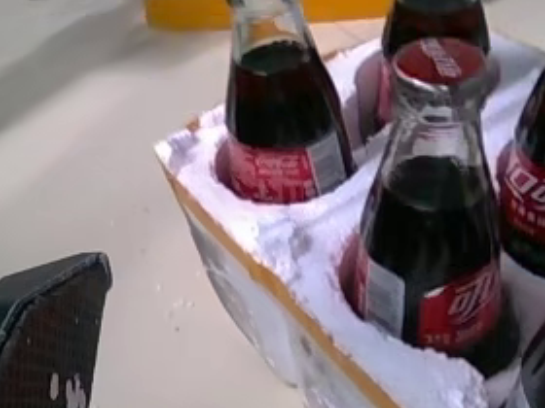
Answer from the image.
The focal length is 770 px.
Estimate how far point column 273, row 401 lies from point column 483, row 304 in the physical scene. No need to be exact. Answer: 5 inches
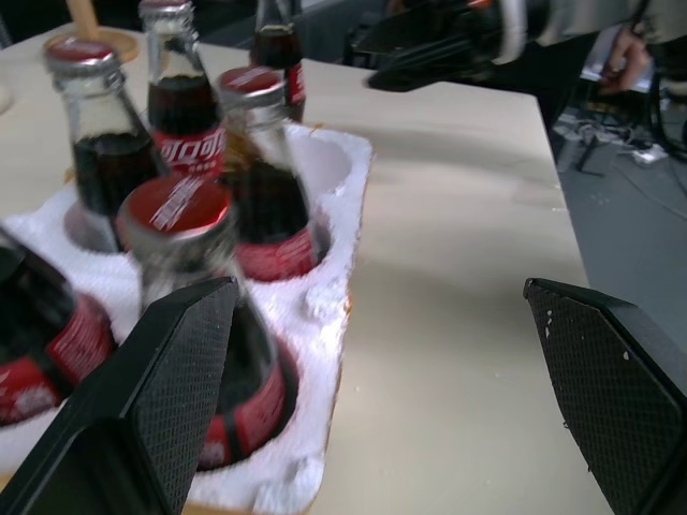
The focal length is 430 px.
Estimate how far point column 148, row 376 lies from point column 66, row 333 in the physical scene. No need to be exact. Answer: 5 inches
